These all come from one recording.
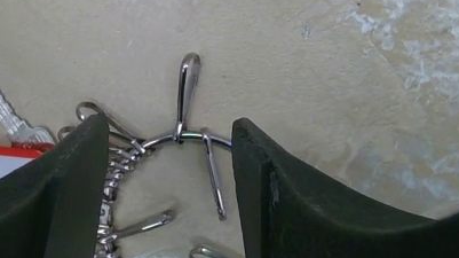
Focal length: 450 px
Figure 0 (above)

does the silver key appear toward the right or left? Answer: left
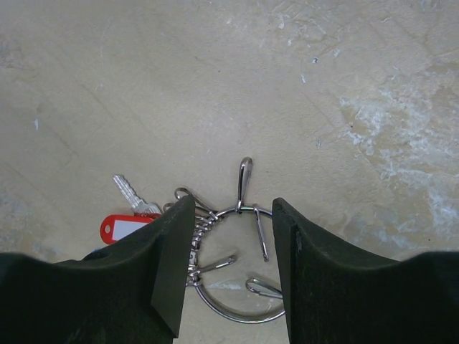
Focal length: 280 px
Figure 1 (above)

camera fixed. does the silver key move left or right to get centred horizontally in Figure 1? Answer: right
